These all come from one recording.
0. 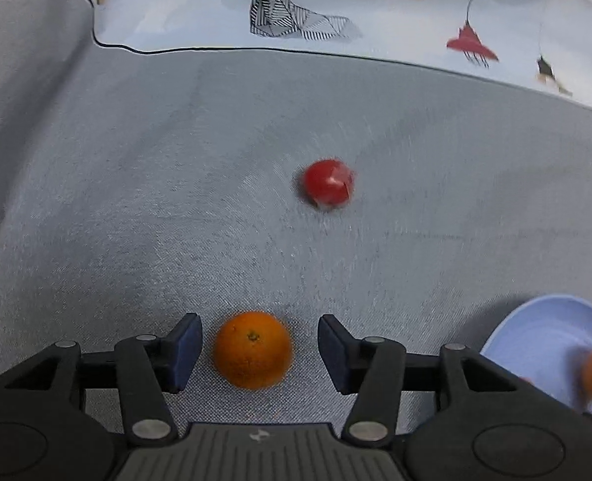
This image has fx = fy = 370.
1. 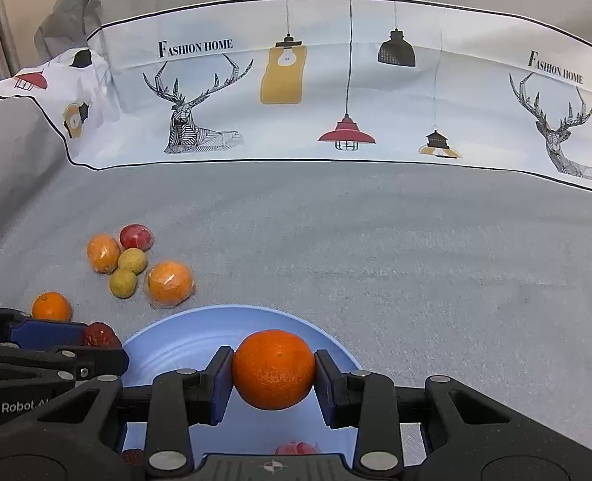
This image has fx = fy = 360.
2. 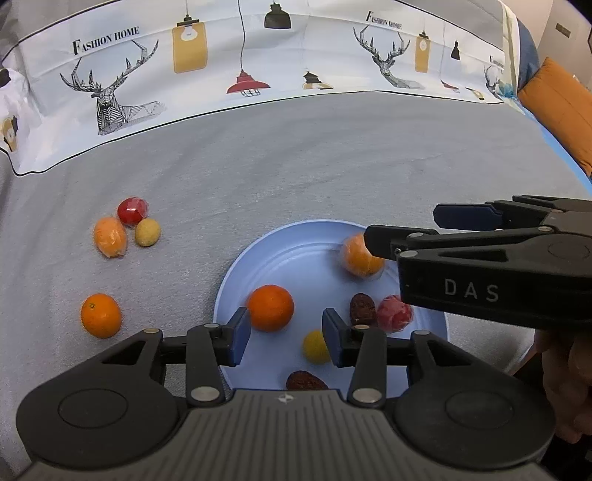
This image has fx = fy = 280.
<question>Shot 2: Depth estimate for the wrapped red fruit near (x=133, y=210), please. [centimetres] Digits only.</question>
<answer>25.0</answer>
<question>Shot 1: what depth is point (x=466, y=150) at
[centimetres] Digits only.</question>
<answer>47.9</answer>
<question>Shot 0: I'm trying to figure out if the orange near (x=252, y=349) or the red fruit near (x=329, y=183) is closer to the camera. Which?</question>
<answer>orange</answer>
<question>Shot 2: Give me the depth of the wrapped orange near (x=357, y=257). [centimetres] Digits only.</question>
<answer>23.4</answer>
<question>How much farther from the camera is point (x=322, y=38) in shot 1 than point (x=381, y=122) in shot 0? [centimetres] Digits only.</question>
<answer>19.9</answer>
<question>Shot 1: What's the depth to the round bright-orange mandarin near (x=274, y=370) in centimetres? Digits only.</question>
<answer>12.0</answer>
